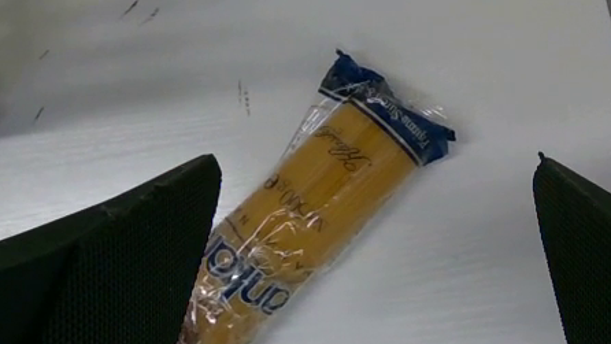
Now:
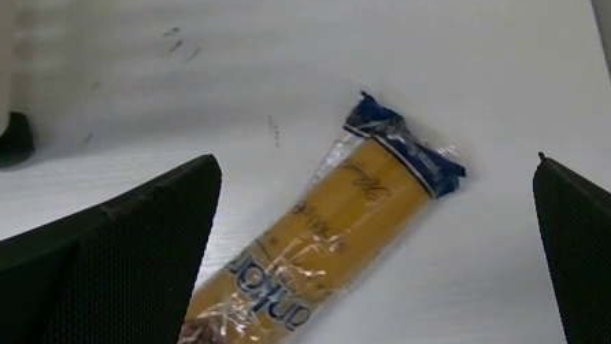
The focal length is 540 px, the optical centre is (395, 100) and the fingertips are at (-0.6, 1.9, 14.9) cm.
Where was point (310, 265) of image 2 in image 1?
[286, 244]
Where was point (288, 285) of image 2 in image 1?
[262, 268]
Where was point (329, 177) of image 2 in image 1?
[304, 147]
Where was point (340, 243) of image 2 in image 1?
[318, 219]
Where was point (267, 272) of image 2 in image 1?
[239, 253]
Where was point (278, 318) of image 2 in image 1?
[253, 302]
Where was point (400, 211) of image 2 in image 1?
[383, 181]
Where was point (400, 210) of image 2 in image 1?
[383, 180]
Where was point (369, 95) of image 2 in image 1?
[345, 54]
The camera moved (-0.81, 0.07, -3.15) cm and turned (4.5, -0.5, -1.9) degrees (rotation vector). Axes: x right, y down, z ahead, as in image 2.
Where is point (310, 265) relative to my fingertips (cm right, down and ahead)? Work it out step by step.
Match in image 1: (286, 244)
Lens distortion: small
With the camera's turn undone = (286, 244) rotated by (-4.5, 0.5, 1.9) degrees = (283, 286)
Disparity in x = 283 - 310 = -27 px
Pixels from centre = 283 - 395 = -112 px
Depth = (focal length * move right - pixels from centre * move ahead) / disparity = (540 * (-0.81) - (-112) * (-3.15)) / (-27) = (-437.4 - 352.8) / (-27) = -790.2 / (-27) = 29.3 cm
Right of the camera = (x - centre x) * depth / focal length = (310 - 395) * 29.3 / 540 = -4.6 cm
Down from the camera = (y - centre y) * depth / focal length = (265 - 100) * 29.3 / 540 = 9.0 cm
From the fingertips = (right, down, depth) - fingertips = (-4.6, 9.0, 29.3) - (-0.6, 1.9, 14.9) = (-4.0, 7.1, 14.4) cm
If I closed now, would that point be between the fingertips? no
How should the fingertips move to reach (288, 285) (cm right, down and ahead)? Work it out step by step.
Match in image 1: (262, 268)
Lens distortion: small
With the camera's turn undone = (262, 268) rotated by (-4.5, 0.5, 1.9) degrees = (257, 311)
Disparity in x = 257 - 288 = -31 px
Pixels from centre = 257 - 395 = -138 px
Depth = (focal length * move right - pixels from centre * move ahead) / disparity = (540 * (-0.81) - (-138) * (-3.15)) / (-31) = (-437.4 - 434.7) / (-31) = -872.1 / (-31) = 28.1 cm
Right of the camera = (x - centre x) * depth / focal length = (288 - 395) * 28.1 / 540 = -5.6 cm
Down from the camera = (y - centre y) * depth / focal length = (285 - 100) * 28.1 / 540 = 9.6 cm
From the fingertips = (right, down, depth) - fingertips = (-5.6, 9.6, 28.1) - (-0.6, 1.9, 14.9) = (-5.0, 7.7, 13.2) cm
If I closed now, would that point be between the fingertips? no
